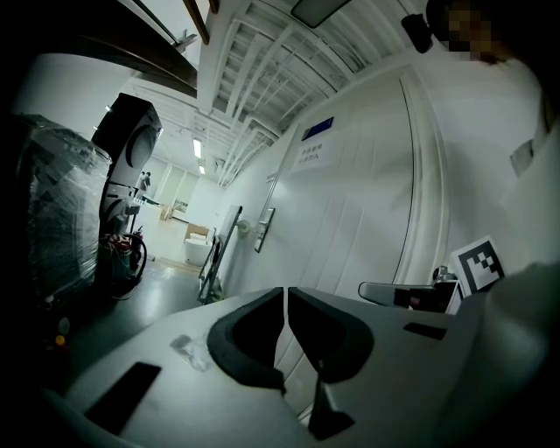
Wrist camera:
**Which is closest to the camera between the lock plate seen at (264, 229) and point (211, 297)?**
The lock plate seen at (264, 229).

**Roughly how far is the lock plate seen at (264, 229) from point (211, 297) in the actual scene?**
97 cm.

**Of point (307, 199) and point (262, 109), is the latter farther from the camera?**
Yes.

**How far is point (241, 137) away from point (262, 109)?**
58 cm.

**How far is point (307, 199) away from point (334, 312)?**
64 cm.

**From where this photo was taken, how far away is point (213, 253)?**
119 cm.

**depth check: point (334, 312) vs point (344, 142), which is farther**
Point (344, 142).

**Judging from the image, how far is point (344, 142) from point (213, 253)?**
135 cm.

